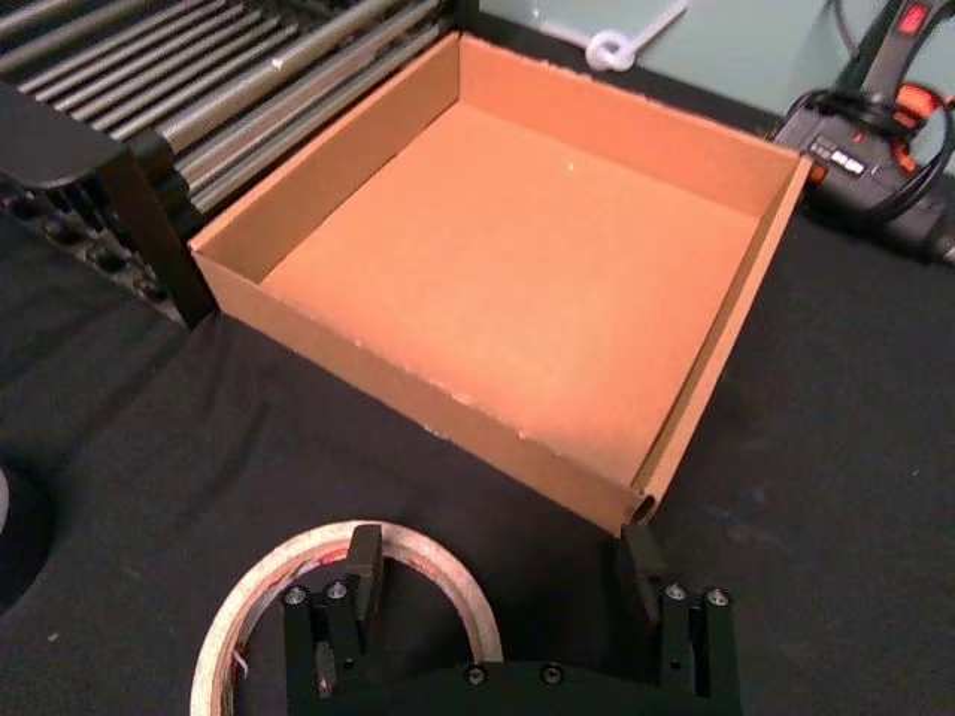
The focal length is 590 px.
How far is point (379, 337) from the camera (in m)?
0.255
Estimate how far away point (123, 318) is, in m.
0.259
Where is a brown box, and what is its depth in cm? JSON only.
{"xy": [523, 249], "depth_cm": 28.7}
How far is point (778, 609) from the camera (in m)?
0.197
